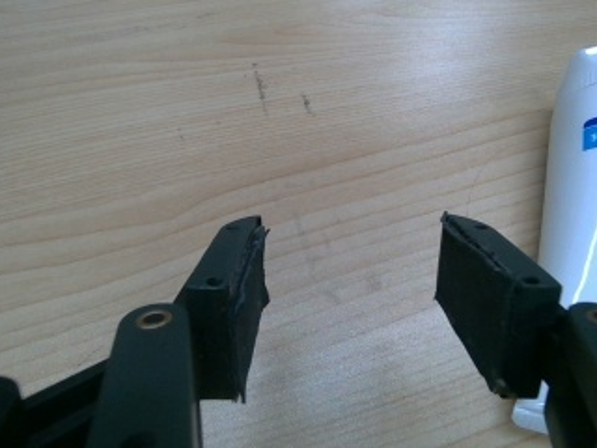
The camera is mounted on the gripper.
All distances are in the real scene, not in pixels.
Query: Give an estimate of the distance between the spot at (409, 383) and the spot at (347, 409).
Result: 2.2 centimetres.
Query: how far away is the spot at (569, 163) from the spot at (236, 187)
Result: 13.4 centimetres.
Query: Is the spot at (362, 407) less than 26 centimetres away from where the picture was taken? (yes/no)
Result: Yes.
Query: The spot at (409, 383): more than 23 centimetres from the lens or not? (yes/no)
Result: No.
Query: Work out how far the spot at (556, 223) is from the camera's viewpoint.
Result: 14.3 centimetres.
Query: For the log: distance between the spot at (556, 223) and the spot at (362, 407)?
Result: 9.5 centimetres.
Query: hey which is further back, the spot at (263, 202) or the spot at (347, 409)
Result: The spot at (263, 202).
